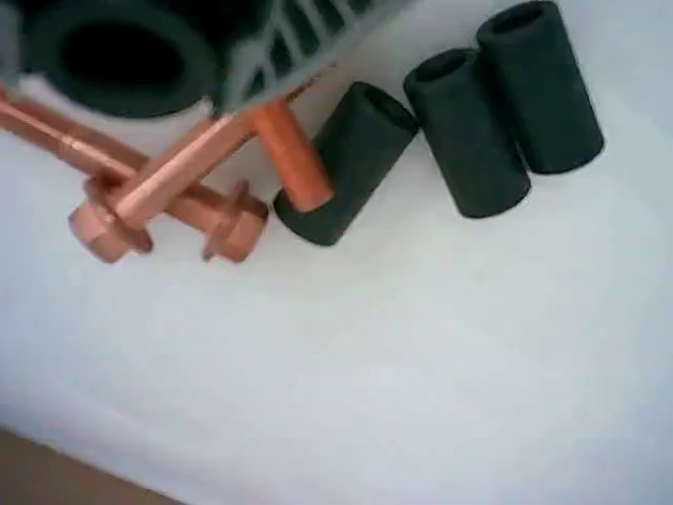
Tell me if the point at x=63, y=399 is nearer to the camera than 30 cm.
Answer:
yes
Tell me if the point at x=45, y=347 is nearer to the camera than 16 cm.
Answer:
no
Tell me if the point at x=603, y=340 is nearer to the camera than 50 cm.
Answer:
yes
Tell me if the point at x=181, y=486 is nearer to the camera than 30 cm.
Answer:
yes
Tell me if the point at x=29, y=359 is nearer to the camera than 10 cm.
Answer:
no
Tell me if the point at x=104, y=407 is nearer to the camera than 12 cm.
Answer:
no
